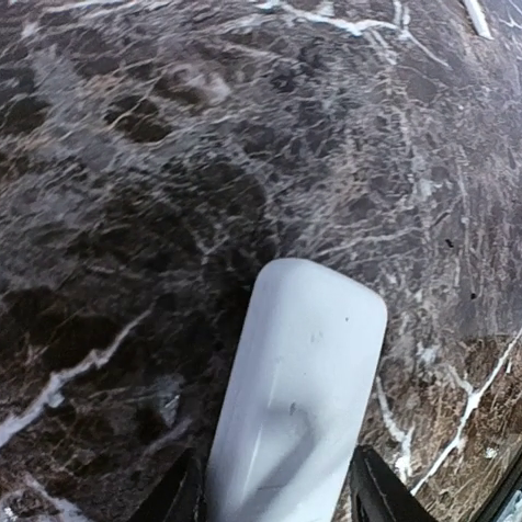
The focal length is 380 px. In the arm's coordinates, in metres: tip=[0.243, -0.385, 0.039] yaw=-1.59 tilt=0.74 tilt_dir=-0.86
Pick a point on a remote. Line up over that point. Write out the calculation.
Remote: pixel (302, 395)
Where the gripper would land: (279, 464)
Gap right in the picture ~ 0.007 m
Gap up in the picture ~ 0.019 m
Picture right, in the arm's axes = (cos(yaw), sin(yaw)) = (cos(-1.59), sin(-1.59)) = (-0.019, -1.000)
Picture up, in the arm's axes = (-sin(yaw), cos(yaw)) = (1.000, -0.019)
Move = gap right * picture right + gap up * picture up = 0.007 * (-0.019, -1.000) + 0.019 * (1.000, -0.019) = (0.019, -0.007) m
Goal = tip + move = (0.243, -0.385) + (0.019, -0.007) = (0.262, -0.392) m
Distance to move = sqrt(0.019**2 + (-0.007)**2) = 0.02025 m
Lined up before moving (within 0.02 m)? 0.02025 >= 0.02, so no
